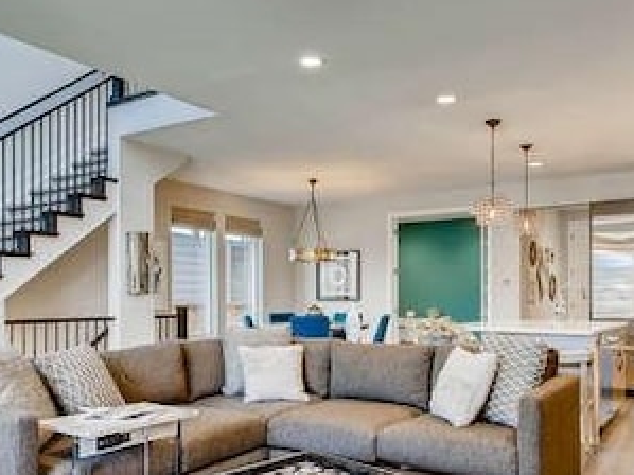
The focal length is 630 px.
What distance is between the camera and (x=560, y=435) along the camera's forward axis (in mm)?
3057

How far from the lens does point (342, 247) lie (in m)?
9.77

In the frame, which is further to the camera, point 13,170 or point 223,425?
point 13,170

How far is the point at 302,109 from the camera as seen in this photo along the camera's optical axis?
5145 millimetres

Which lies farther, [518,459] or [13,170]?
[13,170]

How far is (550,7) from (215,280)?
6.12 m

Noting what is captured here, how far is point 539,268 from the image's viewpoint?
835 centimetres

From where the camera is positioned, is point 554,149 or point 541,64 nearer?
point 541,64

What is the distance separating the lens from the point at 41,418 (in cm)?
269

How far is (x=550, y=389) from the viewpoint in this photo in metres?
3.05

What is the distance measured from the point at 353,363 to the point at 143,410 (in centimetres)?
161

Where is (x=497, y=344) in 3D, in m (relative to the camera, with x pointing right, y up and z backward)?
(1.01, -0.61, -3.50)

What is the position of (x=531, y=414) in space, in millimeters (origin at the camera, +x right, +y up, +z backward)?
(971, -808, -2800)

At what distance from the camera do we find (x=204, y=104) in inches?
199

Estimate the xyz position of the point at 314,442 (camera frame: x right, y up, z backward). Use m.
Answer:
(-0.01, -1.14, -3.40)

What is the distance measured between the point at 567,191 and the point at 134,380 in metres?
6.15

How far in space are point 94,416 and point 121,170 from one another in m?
3.94

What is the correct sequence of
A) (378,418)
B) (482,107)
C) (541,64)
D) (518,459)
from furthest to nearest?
(482,107)
(541,64)
(378,418)
(518,459)

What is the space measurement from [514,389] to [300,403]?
133 cm

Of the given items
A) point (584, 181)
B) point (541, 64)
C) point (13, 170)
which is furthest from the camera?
point (584, 181)

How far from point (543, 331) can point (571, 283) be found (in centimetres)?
343

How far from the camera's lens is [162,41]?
3814 mm

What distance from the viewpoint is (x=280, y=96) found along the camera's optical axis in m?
4.82
